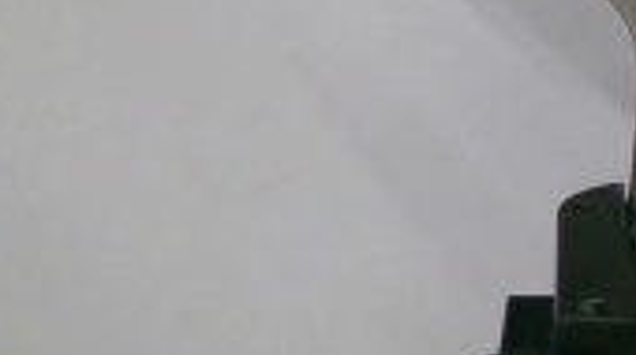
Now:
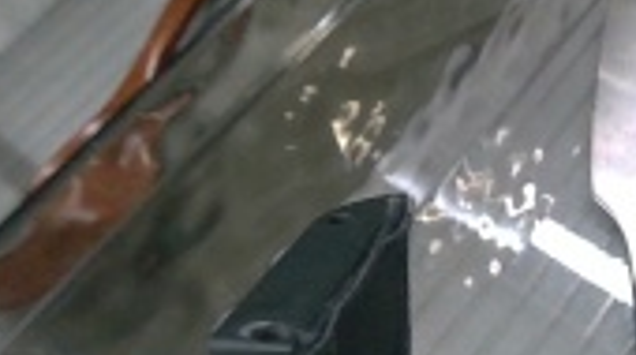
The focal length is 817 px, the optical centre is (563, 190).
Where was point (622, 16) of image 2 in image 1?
out of view
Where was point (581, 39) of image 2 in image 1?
out of view
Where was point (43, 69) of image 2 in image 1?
out of view
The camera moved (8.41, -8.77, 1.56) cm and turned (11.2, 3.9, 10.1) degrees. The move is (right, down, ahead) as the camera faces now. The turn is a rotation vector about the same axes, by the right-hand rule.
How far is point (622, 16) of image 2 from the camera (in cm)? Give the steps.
Match in image 1: out of view, so can't triangulate
Estimated depth ≈ 24.6 cm
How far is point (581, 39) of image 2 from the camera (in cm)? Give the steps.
Match in image 1: out of view, so can't triangulate
Estimated depth ≈ 24.6 cm
